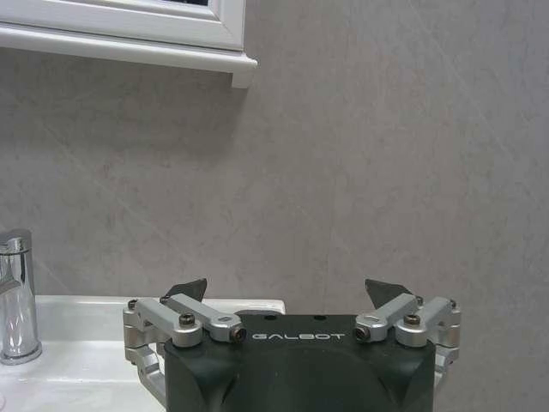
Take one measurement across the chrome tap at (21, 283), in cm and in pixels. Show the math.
True span: about 19.4 cm
Endpoints: (21, 229), (21, 363)
Span in the image = 363 - 229 = 134 px
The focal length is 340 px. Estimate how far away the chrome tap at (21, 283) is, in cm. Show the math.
Distance from the camera = focal length * true span / span in the image = 340 * 19.4 / 134 = 49.2 cm
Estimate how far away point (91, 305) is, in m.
0.535
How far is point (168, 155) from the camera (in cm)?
54.6
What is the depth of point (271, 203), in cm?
58.0
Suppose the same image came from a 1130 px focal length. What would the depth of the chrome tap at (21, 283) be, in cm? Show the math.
Distance from the camera = focal length * true span / span in the image = 1130 * 19.4 / 134 = 163.6 cm
